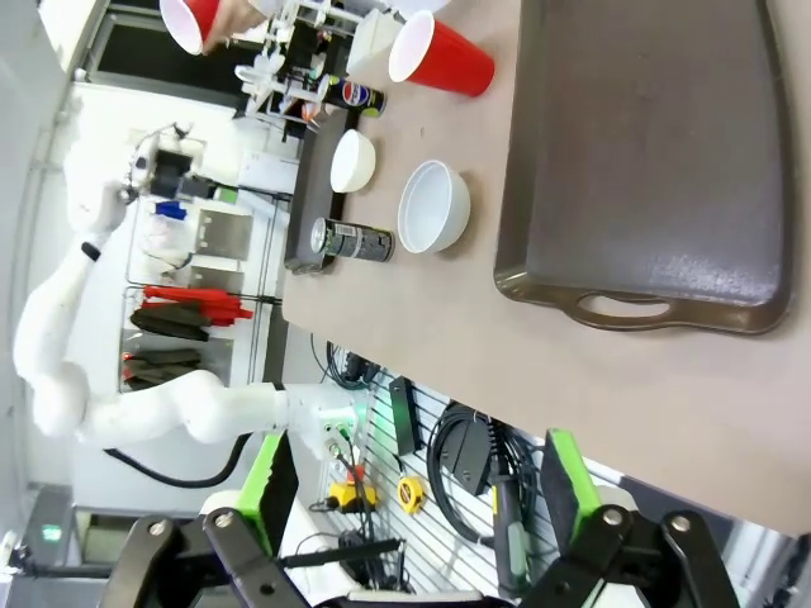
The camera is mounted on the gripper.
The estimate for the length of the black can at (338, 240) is 12.4 cm.
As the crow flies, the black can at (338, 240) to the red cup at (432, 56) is 28.6 cm.
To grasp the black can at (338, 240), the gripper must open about 5.0 cm.
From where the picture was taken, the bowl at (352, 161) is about 75.8 cm away.
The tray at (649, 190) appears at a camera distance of 32.5 cm.
